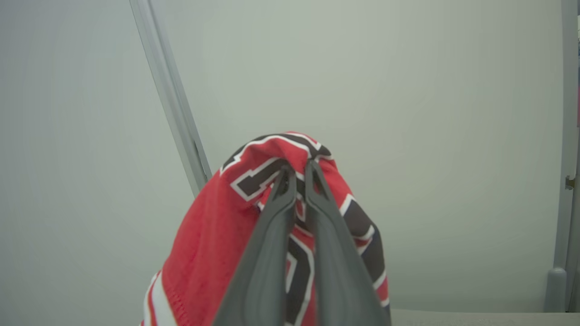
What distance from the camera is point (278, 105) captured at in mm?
495

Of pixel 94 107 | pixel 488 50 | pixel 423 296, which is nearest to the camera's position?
pixel 488 50

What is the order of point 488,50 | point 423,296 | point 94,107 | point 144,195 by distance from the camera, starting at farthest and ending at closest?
point 423,296
point 144,195
point 94,107
point 488,50

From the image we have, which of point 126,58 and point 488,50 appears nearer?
point 488,50

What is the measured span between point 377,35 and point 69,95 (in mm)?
645

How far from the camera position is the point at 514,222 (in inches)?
20.47

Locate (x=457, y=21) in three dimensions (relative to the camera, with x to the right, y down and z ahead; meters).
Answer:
(0.296, -0.239, 0.377)

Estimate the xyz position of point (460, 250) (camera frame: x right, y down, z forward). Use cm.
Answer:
(46.0, 25.7, 58.3)

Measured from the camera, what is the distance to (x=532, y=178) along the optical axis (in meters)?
0.481

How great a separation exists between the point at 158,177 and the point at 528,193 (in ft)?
2.888

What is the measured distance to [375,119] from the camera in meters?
0.459

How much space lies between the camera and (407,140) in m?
0.465

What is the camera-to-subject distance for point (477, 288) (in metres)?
0.602

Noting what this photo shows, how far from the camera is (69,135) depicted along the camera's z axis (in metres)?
0.460

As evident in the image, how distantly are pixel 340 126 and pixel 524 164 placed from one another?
0.430 meters

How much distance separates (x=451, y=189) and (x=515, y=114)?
0.198 meters

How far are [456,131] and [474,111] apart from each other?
48mm

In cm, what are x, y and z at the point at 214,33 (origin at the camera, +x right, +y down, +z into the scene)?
(-16.7, -26.8, 47.5)

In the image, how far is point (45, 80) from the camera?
430mm

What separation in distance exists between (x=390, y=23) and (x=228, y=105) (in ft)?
1.228

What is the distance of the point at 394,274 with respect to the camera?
0.655m

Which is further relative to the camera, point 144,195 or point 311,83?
point 144,195
